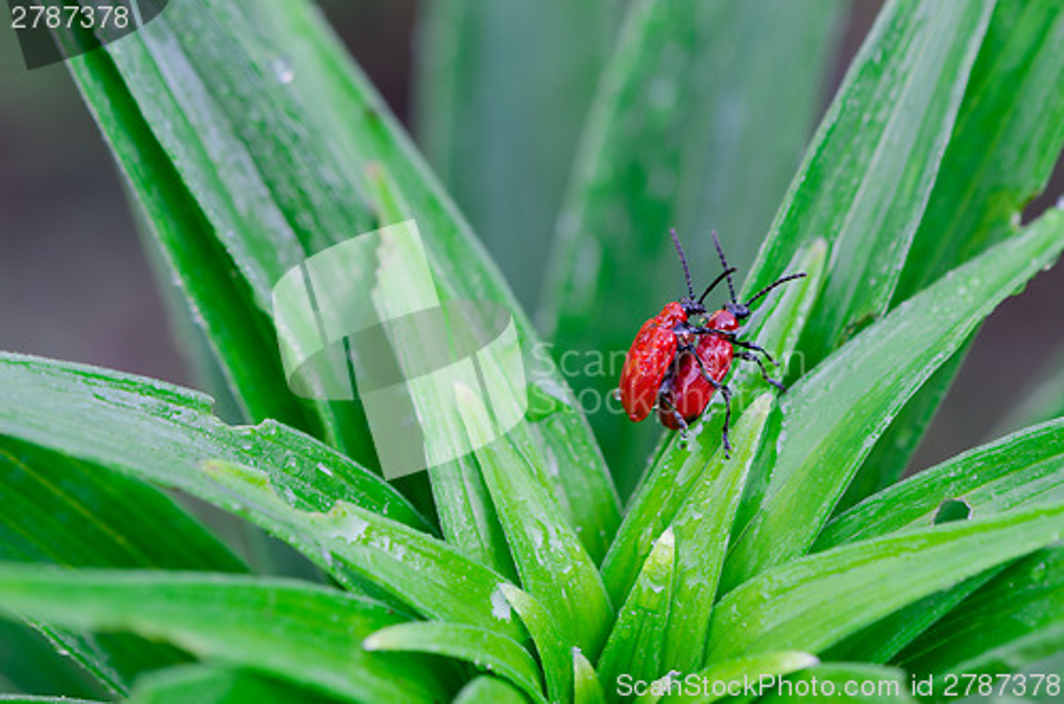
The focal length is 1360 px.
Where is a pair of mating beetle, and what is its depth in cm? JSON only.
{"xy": [690, 354], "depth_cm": 8.6}
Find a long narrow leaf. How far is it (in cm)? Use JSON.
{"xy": [705, 437], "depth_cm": 6.9}
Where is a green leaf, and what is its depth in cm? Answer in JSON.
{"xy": [207, 222], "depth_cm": 7.3}
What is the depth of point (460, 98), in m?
0.102
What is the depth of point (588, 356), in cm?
9.0
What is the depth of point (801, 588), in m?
0.062
